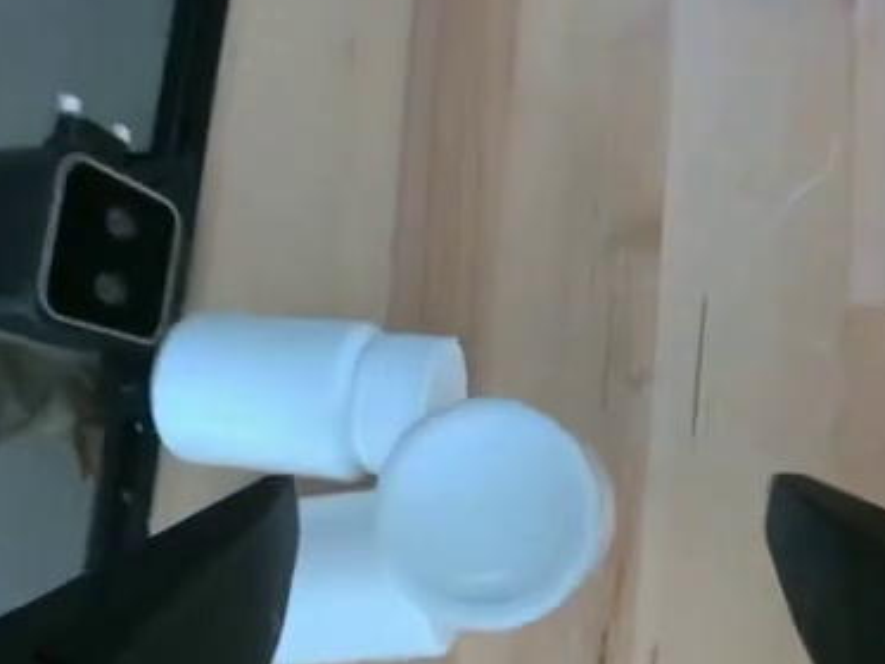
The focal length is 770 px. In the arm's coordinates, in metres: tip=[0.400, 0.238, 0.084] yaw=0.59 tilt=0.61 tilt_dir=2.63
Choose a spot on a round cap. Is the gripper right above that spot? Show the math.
Round cap: pixel (497, 503)
Where the gripper would land: (580, 518)
Gap right in the image ≈ -0.015 m
Gap up in the image ≈ 0.003 m
Image right, in the arm's axes = (cos(yaw), sin(yaw)) = (cos(0.59), sin(0.59)) = (0.831, 0.556)
Image up, in the arm's axes = (-sin(yaw), cos(yaw)) = (-0.556, 0.831)
Move = gap right * image right + gap up * image up = -0.015 * (0.831, 0.556) + 0.003 * (-0.556, 0.831) = (-0.014, -0.006) m
Target = tip + move = (0.400, 0.238) + (-0.014, -0.006) = (0.386, 0.232) m
Distance to move = sqrt((-0.014)^2 + (-0.006)^2) = 0.015 m
Lined up (within 0.02 m)? 0.015 < 0.02, so yes
